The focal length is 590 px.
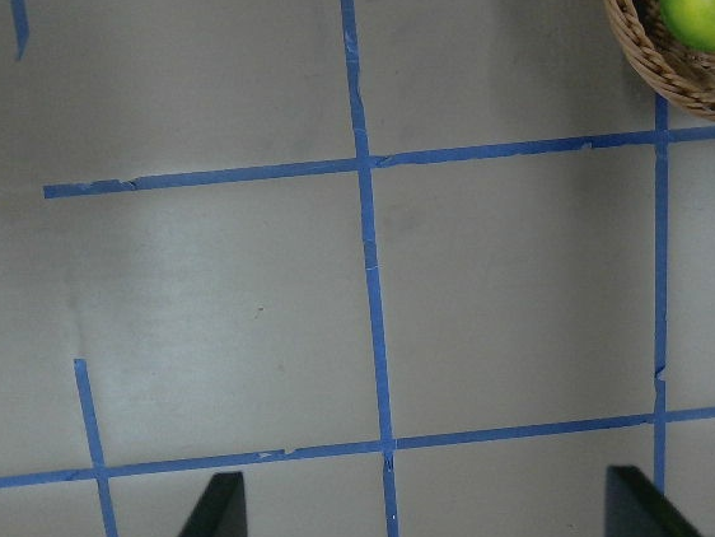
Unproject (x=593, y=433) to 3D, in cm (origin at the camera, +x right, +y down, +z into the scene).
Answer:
(20.4, 14.2, 50.3)

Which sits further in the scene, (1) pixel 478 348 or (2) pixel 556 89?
(1) pixel 478 348

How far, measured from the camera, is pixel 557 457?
0.507m

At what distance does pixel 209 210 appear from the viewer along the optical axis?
1.532 feet

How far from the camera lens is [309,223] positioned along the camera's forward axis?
469mm

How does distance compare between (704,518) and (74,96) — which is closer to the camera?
(74,96)

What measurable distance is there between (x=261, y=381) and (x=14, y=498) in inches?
9.40

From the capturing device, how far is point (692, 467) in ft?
1.673

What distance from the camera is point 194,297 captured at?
480 millimetres

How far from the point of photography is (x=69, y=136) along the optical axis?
45.7 cm

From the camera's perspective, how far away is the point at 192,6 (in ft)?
1.442

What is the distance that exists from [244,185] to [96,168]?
4.48 inches

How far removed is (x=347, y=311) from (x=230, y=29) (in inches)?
9.13

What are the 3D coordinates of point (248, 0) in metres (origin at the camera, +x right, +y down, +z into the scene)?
(-0.080, -0.197, 0.438)

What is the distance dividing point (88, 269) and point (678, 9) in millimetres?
467

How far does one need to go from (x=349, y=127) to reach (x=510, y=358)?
0.754ft

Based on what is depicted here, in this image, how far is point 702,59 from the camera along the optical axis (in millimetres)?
435

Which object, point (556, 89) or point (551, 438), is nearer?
point (556, 89)

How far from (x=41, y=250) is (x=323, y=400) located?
25.4 cm

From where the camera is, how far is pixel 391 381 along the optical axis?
0.494 m

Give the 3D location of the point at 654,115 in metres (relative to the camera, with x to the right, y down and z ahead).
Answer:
(0.232, -0.120, 0.453)
